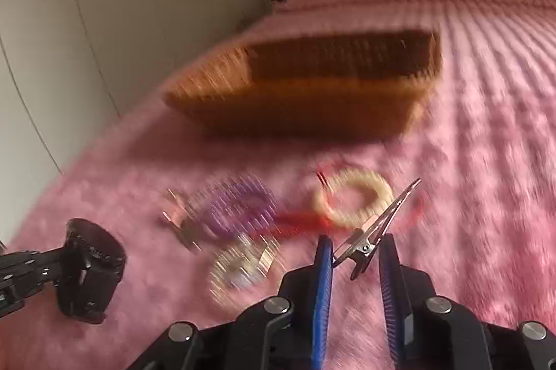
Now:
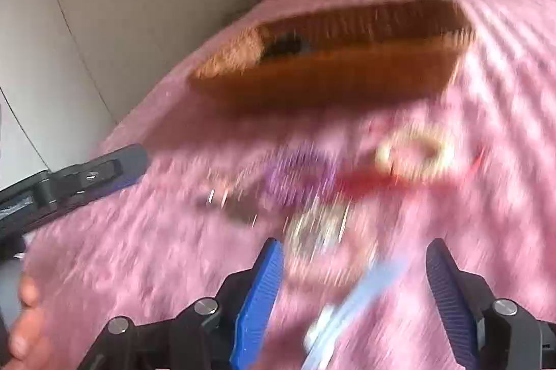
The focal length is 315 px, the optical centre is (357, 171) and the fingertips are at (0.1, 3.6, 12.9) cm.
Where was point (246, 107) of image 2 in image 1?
[216, 130]
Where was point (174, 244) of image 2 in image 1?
[132, 255]
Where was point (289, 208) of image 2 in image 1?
[226, 239]
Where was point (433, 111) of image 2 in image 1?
[386, 154]
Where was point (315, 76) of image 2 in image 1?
[278, 108]
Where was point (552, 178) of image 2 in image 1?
[492, 241]
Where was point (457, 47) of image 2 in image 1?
[418, 89]
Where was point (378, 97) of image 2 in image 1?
[335, 135]
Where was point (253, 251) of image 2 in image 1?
[192, 276]
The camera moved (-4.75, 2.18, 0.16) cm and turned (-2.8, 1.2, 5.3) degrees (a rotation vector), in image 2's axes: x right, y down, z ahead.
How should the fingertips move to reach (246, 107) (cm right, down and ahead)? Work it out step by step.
Same point in image 1: (216, 130)
Lens distortion: too large to triangulate
Depth: about 30.8 cm
Right of the camera: about -11.5 cm
Down from the camera: about -6.6 cm
Offset = (right, down, depth) - fingertips = (-11.5, -6.6, 30.8) - (0.1, 3.6, 12.9) = (-11.6, -10.2, 17.9) cm
Would closing now pinch that exact spot? no
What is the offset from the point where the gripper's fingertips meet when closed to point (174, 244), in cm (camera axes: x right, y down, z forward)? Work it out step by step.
Same point in image 1: (132, 255)
Lens distortion: too large to triangulate
Depth: about 20.2 cm
Right of the camera: about -13.6 cm
Down from the camera: about 5.5 cm
Offset = (right, down, depth) - fingertips = (-13.6, 5.5, 20.2) - (0.1, 3.6, 12.9) = (-13.7, 1.9, 7.3) cm
Would closing now pinch that exact spot? no
